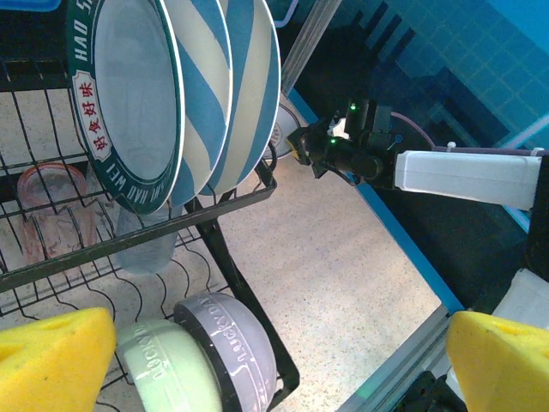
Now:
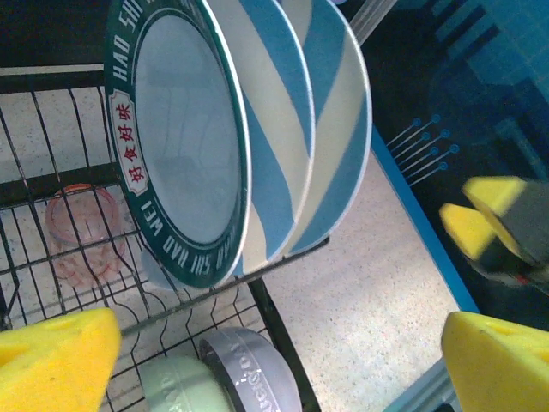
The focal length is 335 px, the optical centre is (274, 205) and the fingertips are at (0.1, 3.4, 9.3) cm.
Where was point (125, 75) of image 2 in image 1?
[85, 55]
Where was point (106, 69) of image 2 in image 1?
[69, 53]
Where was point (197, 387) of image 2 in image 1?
[170, 334]
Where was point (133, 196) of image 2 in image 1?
[98, 162]
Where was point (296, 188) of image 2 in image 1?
[222, 93]
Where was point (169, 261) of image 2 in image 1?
[133, 204]
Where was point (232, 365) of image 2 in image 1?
[202, 314]
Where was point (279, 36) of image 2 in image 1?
out of view
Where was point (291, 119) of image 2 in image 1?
[211, 42]
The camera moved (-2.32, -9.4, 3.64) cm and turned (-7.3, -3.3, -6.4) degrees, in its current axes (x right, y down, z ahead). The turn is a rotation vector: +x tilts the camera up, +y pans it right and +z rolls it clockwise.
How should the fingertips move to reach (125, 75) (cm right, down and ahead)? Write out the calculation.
In image 1: (85, 55)
Lens distortion: small
Corrected for the turn = (85, 55) rotated by (7.3, 3.3, 6.4) degrees = (118, -15)
Parallax in y = -15 - 75 = -90 px
Pixels from centre = -15 - 205 = -220 px
Depth = (focal length · move down - pixels from centre · move ahead) / parallax = (335 · (-9.4) - (-220) · 3.64) / (-90) = (-3149 - (-800.8)) / (-90) = -2348.2 / (-90) = 26.1 cm
Right of the camera ≈ -11.7 cm
Down from the camera ≈ -10.3 cm
Offset = (right, down, depth) - fingertips = (-11.7, -10.3, 26.1) - (0.1, 3.4, 9.3) = (-11.8, -13.7, 16.8) cm
Between the fingers? no
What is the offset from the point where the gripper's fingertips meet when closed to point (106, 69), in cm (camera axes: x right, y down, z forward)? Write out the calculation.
In image 1: (69, 53)
Lens distortion: small
Corrected for the turn = (69, 53) rotated by (7.3, 3.3, 6.4) degrees = (102, -18)
Parallax in y = -18 - 69 = -87 px
Pixels from centre = -18 - 205 = -223 px
Depth = (focal length · move down - pixels from centre · move ahead) / parallax = (335 · (-9.4) - (-223) · 3.64) / (-87) = (-3149 - (-811.72)) / (-87) = -2337.28 / (-87) = 26.9 cm
Right of the camera = (x - centre x) · depth / focal length = (106 - 274) · 26.9 / 335 = -13.5 cm
Down from the camera = (y - centre y) · depth / focal length = (69 - 205) · 26.9 / 335 = -10.9 cm
Offset = (right, down, depth) - fingertips = (-13.5, -10.9, 26.9) - (0.1, 3.4, 9.3) = (-13.6, -14.3, 17.6) cm
Between the fingers? no
